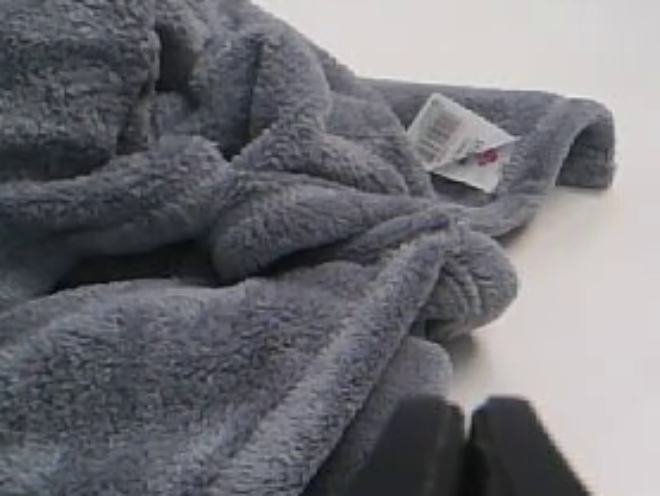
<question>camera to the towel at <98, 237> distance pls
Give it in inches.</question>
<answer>14 inches.</answer>
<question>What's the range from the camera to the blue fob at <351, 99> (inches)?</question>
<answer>No blue fob visible.</answer>
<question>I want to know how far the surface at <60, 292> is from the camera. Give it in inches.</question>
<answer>15 inches.</answer>
